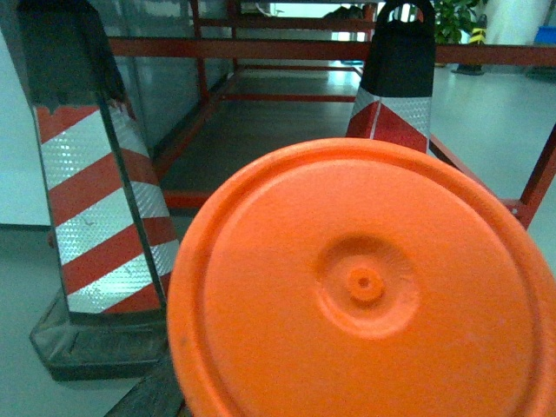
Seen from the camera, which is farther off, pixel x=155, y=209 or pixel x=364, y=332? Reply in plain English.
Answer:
That's pixel x=155, y=209.
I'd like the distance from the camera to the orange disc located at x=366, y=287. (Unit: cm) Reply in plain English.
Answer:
I'd estimate 7.6cm.
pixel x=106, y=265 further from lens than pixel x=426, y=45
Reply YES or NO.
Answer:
YES
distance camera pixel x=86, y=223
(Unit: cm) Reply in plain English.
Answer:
I'd say 60.9cm.
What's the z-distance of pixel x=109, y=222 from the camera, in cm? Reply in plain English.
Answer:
Approximately 61.4cm.
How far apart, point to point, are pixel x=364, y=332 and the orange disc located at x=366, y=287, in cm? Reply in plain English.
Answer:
Roughly 1.0cm.
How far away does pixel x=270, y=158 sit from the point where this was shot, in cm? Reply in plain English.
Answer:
7.9cm.
